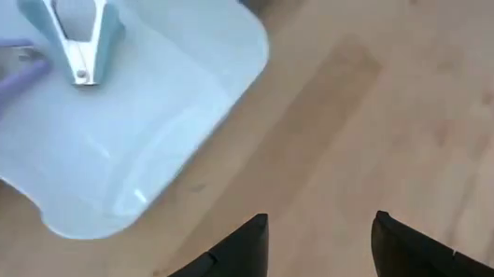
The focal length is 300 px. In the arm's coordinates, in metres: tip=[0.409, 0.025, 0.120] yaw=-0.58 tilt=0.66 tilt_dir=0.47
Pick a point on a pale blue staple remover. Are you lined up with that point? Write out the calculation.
Pale blue staple remover: at (78, 38)
Where the gripper would land if lowered straight down: (244, 231)
Gap right in the image ~ -0.119 m
Gap up in the image ~ 0.127 m
Image right, in the arm's axes = (cos(yaw), sin(yaw)) = (cos(-0.58), sin(-0.58)) = (0.836, -0.548)
Image up, in the arm's axes = (-sin(yaw), cos(yaw)) = (0.548, 0.836)
Move = gap right * image right + gap up * image up = -0.119 * (0.836, -0.548) + 0.127 * (0.548, 0.836) = (-0.030, 0.171) m
Target = tip + move = (0.409, 0.025) + (-0.030, 0.171) = (0.379, 0.196) m
Length of the move = sqrt((-0.030)**2 + 0.171**2) = 0.174 m
Lined up (within 0.02 m)? 0.174 >= 0.02, so no
